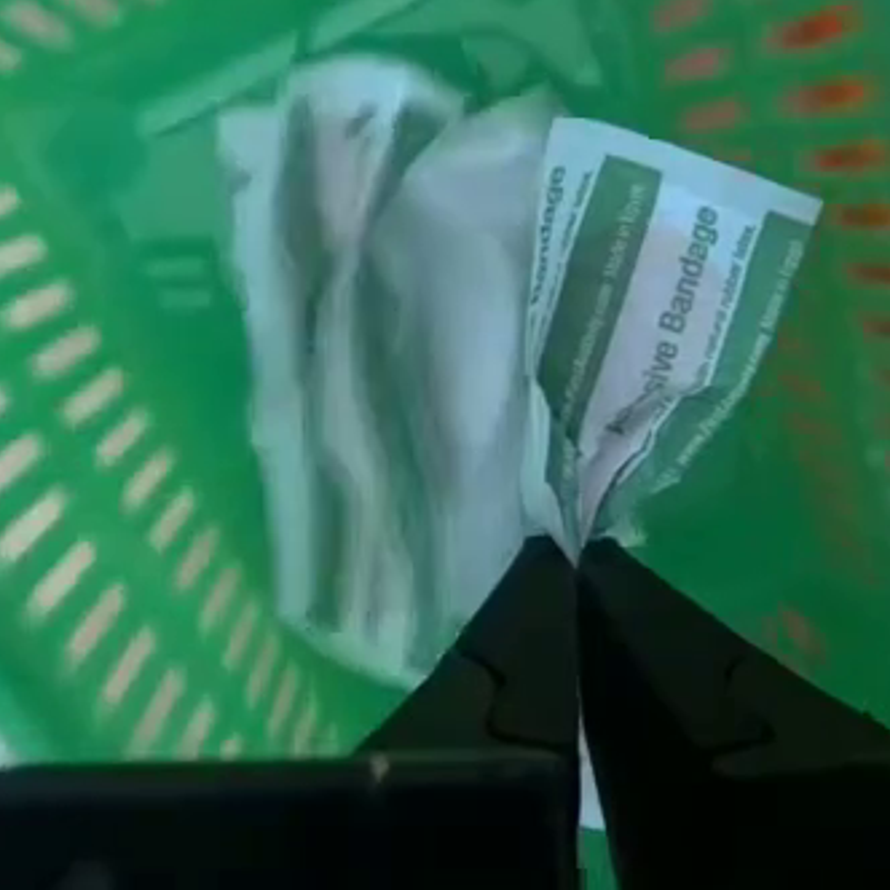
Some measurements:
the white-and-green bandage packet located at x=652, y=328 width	29 mm
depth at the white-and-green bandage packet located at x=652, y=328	109 mm
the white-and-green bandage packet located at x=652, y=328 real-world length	49 mm
